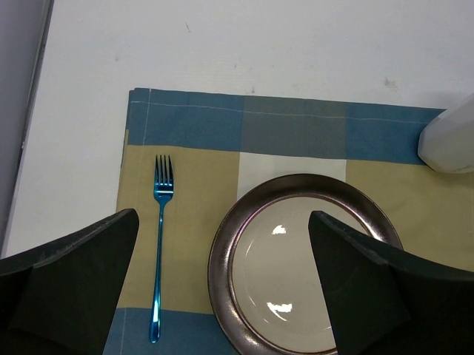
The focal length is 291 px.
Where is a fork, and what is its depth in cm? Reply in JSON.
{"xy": [158, 252], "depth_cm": 33.7}
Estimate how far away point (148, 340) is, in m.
0.318
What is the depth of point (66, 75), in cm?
38.4
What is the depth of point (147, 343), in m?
0.317
